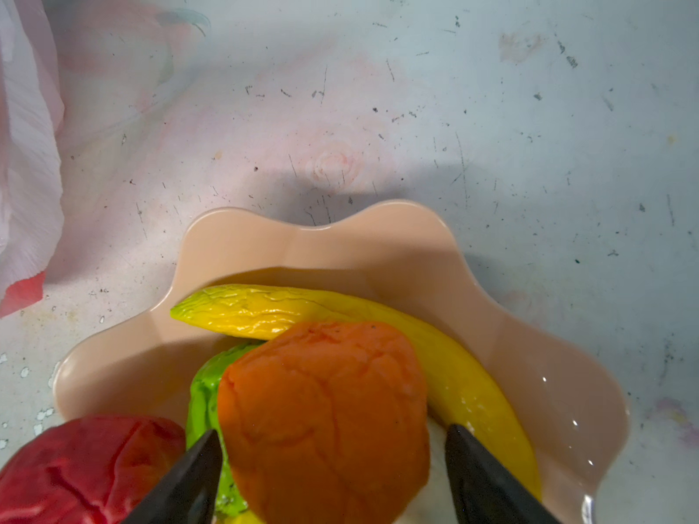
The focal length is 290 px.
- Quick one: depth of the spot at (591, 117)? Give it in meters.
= 0.208
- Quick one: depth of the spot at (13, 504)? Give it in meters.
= 0.086
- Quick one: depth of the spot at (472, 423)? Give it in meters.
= 0.122
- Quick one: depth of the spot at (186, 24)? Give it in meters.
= 0.247
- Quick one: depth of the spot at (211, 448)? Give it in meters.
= 0.081
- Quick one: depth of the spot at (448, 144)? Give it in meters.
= 0.211
